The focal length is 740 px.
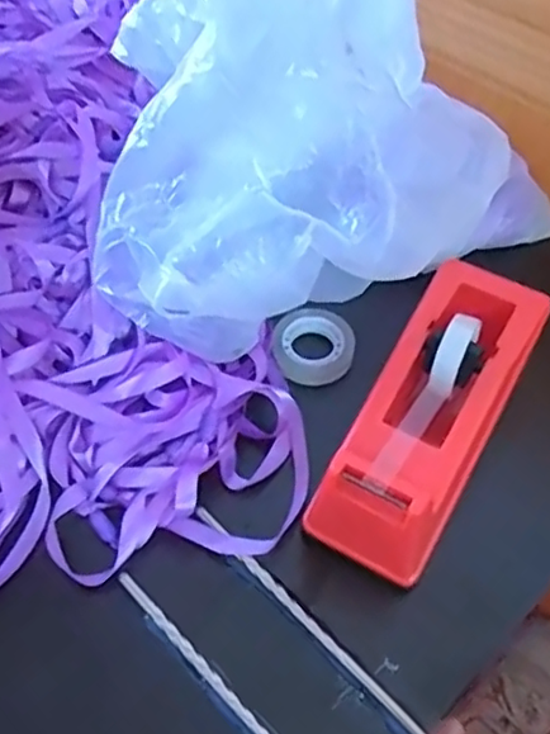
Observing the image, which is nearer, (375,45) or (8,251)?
(375,45)

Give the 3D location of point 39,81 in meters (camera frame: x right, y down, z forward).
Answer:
(-0.143, -0.174, 0.451)

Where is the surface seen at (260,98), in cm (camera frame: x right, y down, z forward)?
(-0.6, -11.7, 32.6)

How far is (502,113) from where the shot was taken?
0.485m

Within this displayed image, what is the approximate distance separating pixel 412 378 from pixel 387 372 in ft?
0.041

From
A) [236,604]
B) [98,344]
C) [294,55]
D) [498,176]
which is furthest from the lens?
[498,176]

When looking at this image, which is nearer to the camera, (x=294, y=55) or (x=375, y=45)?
(x=294, y=55)

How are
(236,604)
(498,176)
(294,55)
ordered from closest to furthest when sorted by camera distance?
(294,55) → (236,604) → (498,176)

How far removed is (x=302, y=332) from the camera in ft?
1.449

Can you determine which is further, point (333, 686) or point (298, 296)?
point (298, 296)

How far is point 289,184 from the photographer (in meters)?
0.339

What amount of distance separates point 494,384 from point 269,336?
0.440 feet

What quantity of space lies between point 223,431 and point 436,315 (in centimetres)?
12.4

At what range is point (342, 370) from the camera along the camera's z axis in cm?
42.9

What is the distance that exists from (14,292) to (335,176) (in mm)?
193

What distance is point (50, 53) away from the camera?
46.1cm

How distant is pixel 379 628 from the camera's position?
347 millimetres

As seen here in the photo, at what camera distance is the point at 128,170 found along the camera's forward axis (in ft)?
1.207

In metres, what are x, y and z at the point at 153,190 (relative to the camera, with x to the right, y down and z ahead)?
(-0.060, -0.088, 0.370)

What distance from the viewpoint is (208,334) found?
1.300 feet

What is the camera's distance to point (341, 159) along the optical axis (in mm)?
332

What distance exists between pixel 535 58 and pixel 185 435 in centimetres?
30.7

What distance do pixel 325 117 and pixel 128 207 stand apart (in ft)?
0.365
